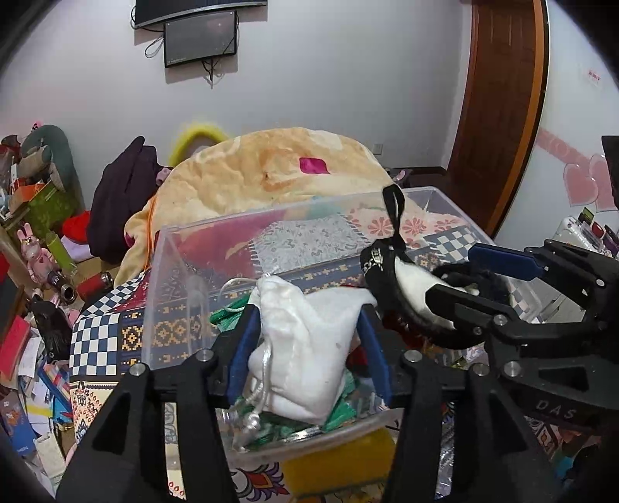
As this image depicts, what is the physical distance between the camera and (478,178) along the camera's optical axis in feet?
5.464

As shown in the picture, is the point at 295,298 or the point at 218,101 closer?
the point at 295,298

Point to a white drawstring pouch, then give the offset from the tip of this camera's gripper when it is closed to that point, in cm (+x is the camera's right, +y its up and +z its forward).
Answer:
(309, 348), offset (0.0, -1.1, -2.7)

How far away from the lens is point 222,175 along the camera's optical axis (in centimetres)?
61.4

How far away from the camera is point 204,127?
1.170 metres

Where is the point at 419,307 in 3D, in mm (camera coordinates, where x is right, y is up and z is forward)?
(71, -37, 139)

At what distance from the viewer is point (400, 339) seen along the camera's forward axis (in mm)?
89

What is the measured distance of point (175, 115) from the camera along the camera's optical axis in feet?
3.436

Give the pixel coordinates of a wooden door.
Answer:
(499, 96)

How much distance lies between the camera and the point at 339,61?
45.49 inches

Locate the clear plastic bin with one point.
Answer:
[170,271]

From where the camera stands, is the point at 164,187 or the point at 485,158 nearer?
the point at 164,187

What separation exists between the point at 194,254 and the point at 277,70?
1404 mm

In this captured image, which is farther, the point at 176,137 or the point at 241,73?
the point at 176,137

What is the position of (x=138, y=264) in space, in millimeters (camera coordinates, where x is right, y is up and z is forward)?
(-364, -30, 409)

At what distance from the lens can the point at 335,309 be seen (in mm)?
123

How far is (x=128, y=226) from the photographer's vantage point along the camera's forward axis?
18.97 inches

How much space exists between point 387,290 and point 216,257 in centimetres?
13.7

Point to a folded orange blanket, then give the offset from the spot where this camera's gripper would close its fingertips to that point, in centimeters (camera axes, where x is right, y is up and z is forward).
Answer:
[279, 170], offset (-8.5, 25.3, 49.5)

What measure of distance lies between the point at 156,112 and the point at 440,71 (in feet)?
7.033

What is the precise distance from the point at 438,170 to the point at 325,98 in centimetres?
143.3

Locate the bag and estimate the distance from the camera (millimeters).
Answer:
[402, 286], 154 millimeters
